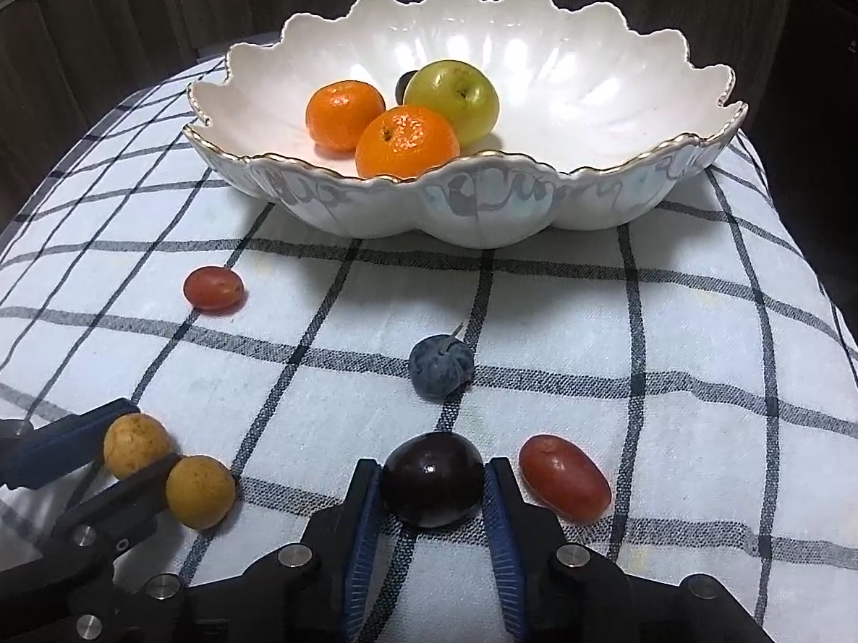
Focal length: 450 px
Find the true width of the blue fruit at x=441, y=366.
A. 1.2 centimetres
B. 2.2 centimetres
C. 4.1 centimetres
B
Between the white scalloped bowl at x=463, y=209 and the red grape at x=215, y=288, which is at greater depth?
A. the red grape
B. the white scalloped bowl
A
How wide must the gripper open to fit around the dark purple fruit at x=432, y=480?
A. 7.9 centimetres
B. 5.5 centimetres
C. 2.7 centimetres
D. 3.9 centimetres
C
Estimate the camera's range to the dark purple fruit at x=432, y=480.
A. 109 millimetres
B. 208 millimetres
A
